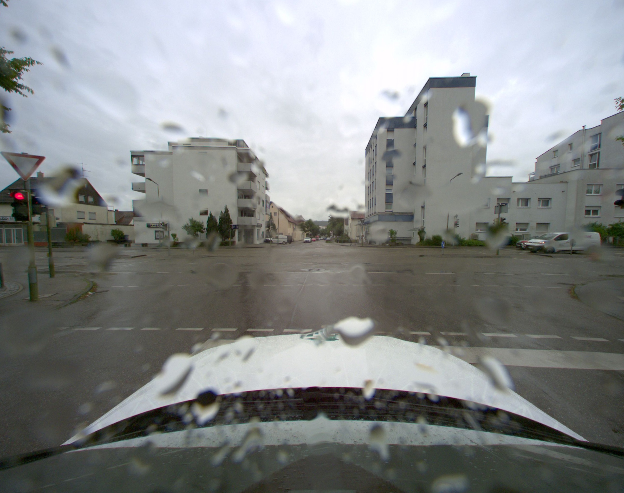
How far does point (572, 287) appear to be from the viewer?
330 inches

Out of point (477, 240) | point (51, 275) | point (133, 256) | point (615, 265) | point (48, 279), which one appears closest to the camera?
point (48, 279)

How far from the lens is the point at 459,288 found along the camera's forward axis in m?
8.09

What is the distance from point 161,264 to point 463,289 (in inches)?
717

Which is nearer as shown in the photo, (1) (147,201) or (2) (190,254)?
(2) (190,254)

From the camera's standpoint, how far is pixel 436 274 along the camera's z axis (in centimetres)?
1162

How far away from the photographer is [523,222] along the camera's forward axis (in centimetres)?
3159

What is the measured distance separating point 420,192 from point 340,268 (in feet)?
84.1

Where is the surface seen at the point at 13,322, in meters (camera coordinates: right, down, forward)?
(-6.47, 1.64, 4.99)

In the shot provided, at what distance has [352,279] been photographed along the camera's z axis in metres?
10.2

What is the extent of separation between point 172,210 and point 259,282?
3563cm

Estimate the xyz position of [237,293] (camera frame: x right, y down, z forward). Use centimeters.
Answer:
(-258, 155, 760)

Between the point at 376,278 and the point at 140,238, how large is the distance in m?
38.5

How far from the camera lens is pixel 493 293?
7.58 meters

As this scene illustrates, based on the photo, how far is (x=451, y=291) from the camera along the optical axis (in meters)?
7.68

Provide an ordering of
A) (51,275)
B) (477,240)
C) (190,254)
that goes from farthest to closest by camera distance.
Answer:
(477,240), (190,254), (51,275)

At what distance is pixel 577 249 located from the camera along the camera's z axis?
2027 cm

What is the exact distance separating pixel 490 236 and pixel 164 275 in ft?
122

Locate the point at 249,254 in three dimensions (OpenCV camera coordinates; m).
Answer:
(-6.32, 0.91, 22.14)

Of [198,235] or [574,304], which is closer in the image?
[574,304]

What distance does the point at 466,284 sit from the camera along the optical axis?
909 centimetres

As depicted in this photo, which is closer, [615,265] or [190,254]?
[615,265]

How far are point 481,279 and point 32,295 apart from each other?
16654 millimetres
